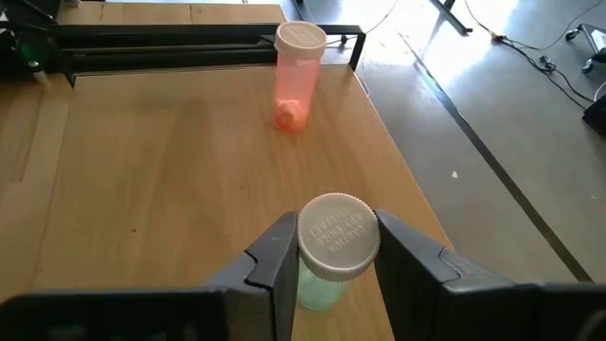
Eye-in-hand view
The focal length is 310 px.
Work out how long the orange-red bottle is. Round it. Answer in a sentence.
Measured along its longest side, the orange-red bottle is about 3in.
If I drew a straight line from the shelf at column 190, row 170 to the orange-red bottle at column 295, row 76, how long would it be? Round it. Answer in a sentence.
distance from the shelf to the orange-red bottle is roughly 3in
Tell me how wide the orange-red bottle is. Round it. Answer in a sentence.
To grasp the orange-red bottle, the gripper must open about 1in.
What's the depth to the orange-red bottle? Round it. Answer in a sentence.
The distance from the camera to the orange-red bottle is 7in.
